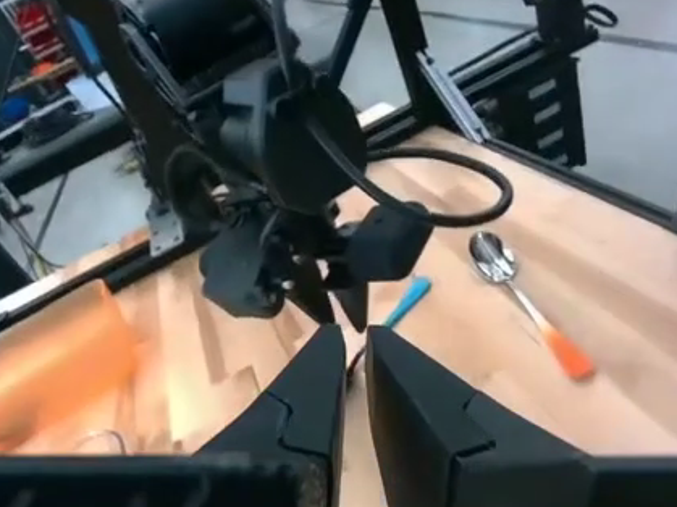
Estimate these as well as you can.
I'd like the distance from the camera to the spot at pixel (469, 409). Give it in inches. Around 2.8 in.
Please compare the spot at pixel (10, 222) and the spot at pixel (406, 427) and say which is nearer to the camera. The spot at pixel (406, 427).
Looking at this photo, what's the depth of the spot at pixel (338, 233)? Give it in inches. Around 14.3 in.
Estimate the distance from the camera to the spot at pixel (622, 412). Give it in inches. Around 13.2 in.
